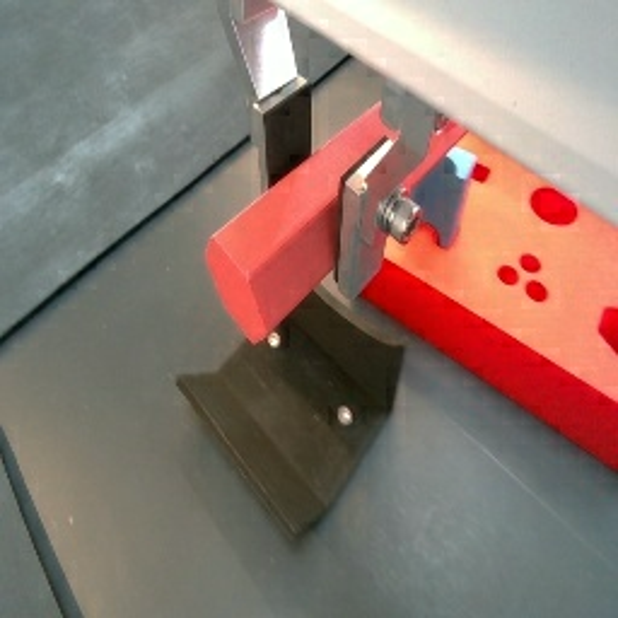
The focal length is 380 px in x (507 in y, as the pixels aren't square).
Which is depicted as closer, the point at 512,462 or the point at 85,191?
the point at 512,462

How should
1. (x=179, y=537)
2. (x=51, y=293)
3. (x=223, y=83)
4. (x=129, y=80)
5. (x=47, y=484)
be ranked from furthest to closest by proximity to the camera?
(x=223, y=83) > (x=129, y=80) > (x=51, y=293) > (x=47, y=484) > (x=179, y=537)

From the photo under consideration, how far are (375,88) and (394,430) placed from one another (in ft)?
1.17

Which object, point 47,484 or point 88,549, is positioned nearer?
point 88,549

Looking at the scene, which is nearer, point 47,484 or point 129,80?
point 47,484

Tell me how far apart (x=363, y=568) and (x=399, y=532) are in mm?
30

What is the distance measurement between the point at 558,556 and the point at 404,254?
0.18 meters

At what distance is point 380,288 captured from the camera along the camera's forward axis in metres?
0.32

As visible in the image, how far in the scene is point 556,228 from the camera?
0.29 meters

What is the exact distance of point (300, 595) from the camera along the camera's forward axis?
236 millimetres

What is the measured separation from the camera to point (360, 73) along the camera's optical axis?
51.0 centimetres

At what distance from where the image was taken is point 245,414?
28.4 centimetres

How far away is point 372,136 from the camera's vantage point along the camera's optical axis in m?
0.15

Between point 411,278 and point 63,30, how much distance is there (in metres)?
0.38

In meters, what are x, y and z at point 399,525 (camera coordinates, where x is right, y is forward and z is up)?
(0.065, 0.250, -0.108)

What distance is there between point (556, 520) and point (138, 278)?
0.37 metres

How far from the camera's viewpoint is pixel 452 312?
276 millimetres

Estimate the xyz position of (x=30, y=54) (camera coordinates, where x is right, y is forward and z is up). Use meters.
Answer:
(-0.261, 0.359, 0.184)

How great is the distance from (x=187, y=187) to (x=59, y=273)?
14.4 centimetres

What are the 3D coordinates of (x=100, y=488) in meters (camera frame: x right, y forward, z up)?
(-0.149, 0.275, -0.100)

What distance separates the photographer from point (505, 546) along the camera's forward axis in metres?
0.24

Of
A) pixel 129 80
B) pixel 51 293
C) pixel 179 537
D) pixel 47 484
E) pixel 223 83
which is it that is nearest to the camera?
pixel 179 537

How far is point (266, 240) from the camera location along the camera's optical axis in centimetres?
12.6
